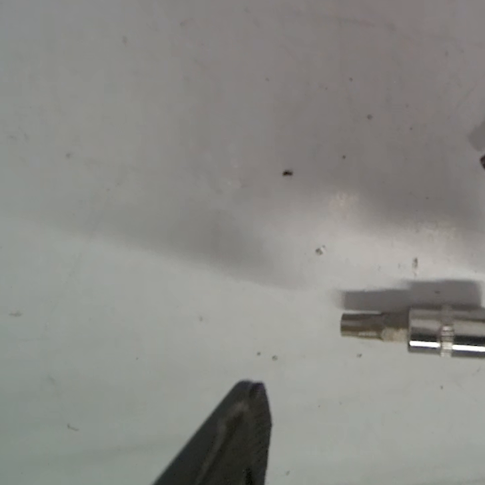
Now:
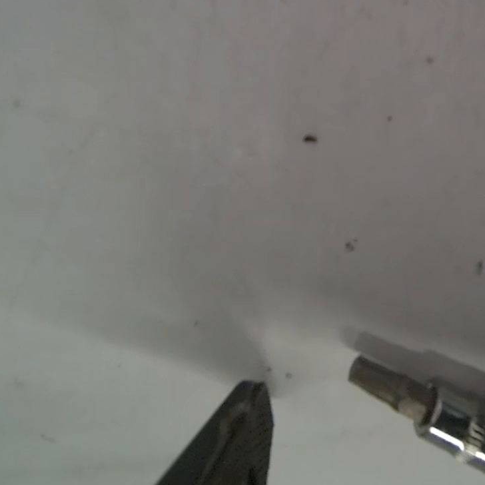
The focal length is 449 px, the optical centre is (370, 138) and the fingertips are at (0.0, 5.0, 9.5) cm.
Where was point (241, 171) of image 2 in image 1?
[236, 198]
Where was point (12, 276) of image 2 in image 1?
[52, 287]
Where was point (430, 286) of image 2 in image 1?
[381, 278]
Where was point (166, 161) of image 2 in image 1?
[180, 193]
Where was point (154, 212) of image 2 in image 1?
[170, 231]
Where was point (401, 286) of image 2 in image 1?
[359, 279]
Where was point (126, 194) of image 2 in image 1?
[148, 219]
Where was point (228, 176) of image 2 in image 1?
[227, 202]
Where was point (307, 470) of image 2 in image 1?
[292, 440]
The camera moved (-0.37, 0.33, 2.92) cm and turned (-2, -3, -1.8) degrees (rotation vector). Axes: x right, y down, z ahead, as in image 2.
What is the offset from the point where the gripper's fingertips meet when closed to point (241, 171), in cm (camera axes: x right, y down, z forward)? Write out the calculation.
Match in image 1: (236, 198)
Lens distortion: small
Without the rotation = (236, 198) rotated by (2, 3, 1.8) degrees = (260, 178)
Parallax in x = 260 - 241 = 19 px
Pixels from centre = 260 - 370 = -110 px
Depth = (focal length × move right - pixels from centre × move ahead) / parallax = (449 × (-0.37) - (-110) × 2.92) / 19 = (-166.13 - (-321.2)) / 19 = 155.07 / 19 = 8.2 cm
Right of the camera = (x - centre x) × depth / focal length = (241 - 370) × 8.2 / 449 = -2.4 cm
Down from the camera = (y - centre y) × depth / focal length = (171 - 138) × 8.2 / 449 = 0.6 cm
From the fingertips = (right, down, depth) - fingertips = (-2.4, 0.6, 8.2) - (0.0, 5.0, 9.5) = (-2.4, -4.4, -1.3) cm
Between the fingers? no
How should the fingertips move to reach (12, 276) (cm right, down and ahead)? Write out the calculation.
Match in image 1: (52, 287)
Lens distortion: small
Without the rotation = (52, 287) rotated by (2, 3, 1.8) degrees = (85, 256)
Parallax in x = 85 - 12 = 73 px
Pixels from centre = 85 - 370 = -285 px
Depth = (focal length × move right - pixels from centre × move ahead) / parallax = (449 × (-0.37) - (-285) × 2.92) / 73 = (-166.13 - (-832.2)) / 73 = 666.07 / 73 = 9.1 cm
Right of the camera ≈ -7.3 cm
Down from the camera ≈ 2.6 cm
From the fingertips = (right, down, depth) - fingertips = (-7.3, 2.6, 9.1) - (0.0, 5.0, 9.5) = (-7.3, -2.4, -0.4) cm
Between the fingers? no
